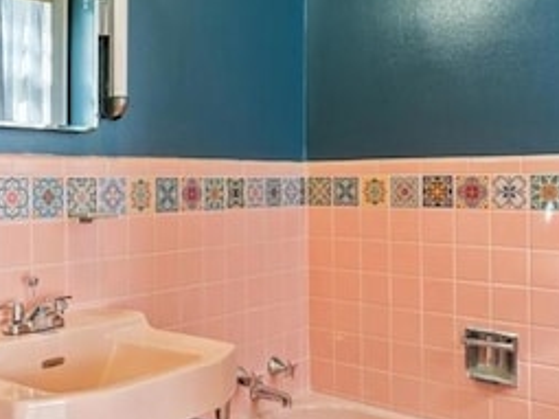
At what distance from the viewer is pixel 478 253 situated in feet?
6.66

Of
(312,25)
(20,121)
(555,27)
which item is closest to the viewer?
(20,121)

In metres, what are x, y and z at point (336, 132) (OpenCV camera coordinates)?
(0.17, -0.25, 2.25)

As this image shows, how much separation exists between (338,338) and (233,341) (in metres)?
0.42

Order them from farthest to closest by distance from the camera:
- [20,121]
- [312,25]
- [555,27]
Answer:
[312,25] > [555,27] > [20,121]

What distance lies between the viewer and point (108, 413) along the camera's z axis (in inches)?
41.1

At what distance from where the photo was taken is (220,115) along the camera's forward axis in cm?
195

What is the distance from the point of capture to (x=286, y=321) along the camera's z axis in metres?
2.23

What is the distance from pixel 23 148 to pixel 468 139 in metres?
1.26

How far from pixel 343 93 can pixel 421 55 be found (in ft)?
0.87

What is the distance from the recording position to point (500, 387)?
2.03m

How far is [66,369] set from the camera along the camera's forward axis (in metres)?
1.39

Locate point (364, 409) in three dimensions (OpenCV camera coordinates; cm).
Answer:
(24, 61, 220)

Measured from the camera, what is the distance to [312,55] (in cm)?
228

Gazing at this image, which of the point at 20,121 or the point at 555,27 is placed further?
the point at 555,27

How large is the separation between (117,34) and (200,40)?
0.35 m

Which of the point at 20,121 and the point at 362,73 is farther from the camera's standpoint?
the point at 362,73

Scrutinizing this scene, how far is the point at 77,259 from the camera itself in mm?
1533

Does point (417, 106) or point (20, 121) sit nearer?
point (20, 121)

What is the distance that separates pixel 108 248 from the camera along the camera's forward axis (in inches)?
63.3

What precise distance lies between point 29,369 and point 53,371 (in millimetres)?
67

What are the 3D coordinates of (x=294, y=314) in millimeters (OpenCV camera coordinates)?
(34, 337, 2271)

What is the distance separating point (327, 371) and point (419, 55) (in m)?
1.04
